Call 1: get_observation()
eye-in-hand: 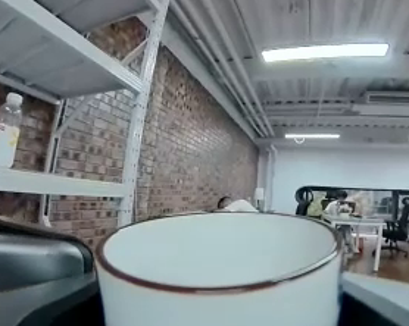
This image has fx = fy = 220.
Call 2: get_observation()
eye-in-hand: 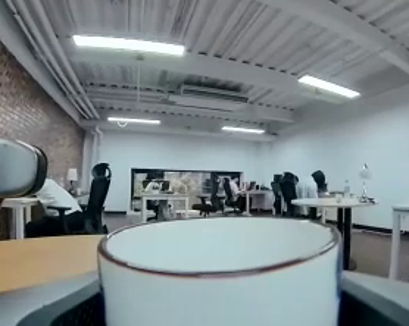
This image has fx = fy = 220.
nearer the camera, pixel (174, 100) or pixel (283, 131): pixel (174, 100)
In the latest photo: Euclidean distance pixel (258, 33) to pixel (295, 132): 3.11m
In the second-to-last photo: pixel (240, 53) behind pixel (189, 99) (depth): 0.42m
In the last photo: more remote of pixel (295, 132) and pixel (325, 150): pixel (295, 132)
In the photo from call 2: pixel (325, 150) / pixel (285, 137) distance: 1.26m
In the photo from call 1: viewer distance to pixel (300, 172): 4.68m
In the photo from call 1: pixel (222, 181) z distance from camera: 3.47m
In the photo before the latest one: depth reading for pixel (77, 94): 0.98m
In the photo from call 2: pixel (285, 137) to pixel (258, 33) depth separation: 2.75m
